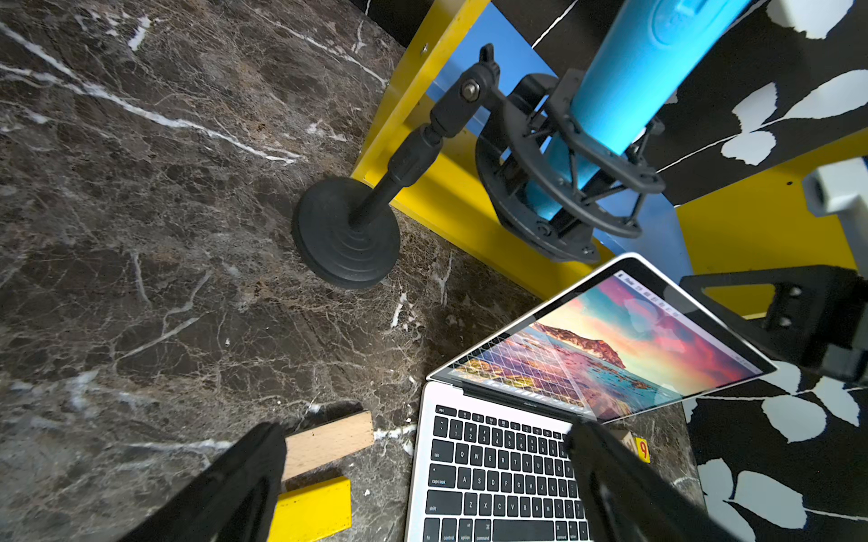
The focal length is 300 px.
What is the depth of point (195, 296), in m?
0.222
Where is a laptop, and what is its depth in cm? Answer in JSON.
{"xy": [619, 348], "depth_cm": 24.5}
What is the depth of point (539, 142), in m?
0.141
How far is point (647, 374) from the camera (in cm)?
27.1
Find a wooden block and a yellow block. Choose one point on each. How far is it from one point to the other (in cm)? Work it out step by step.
Wooden block: at (321, 445), depth ≈ 22.6 cm
Yellow block: at (312, 511), depth ≈ 21.0 cm
Gap in the image plane ≈ 3.4 cm
Depth gap = 22.6 − 21.0 = 1.6 cm
Distance = √(gap in the image plane² + depth gap²) = √(3.4² + 1.6²) = 3.8 cm
